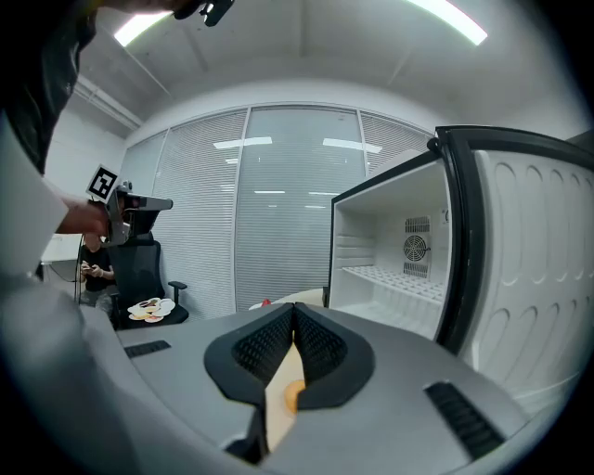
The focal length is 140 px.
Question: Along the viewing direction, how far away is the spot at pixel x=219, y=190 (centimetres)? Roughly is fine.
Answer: Approximately 109 centimeters

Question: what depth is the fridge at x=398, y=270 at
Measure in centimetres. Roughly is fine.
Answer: Approximately 43 centimeters

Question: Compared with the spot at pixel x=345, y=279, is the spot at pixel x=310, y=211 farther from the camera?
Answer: Yes

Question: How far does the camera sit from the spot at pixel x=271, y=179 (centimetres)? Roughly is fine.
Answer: Approximately 109 centimeters

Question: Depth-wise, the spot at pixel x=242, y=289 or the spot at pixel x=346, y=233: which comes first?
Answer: The spot at pixel x=346, y=233

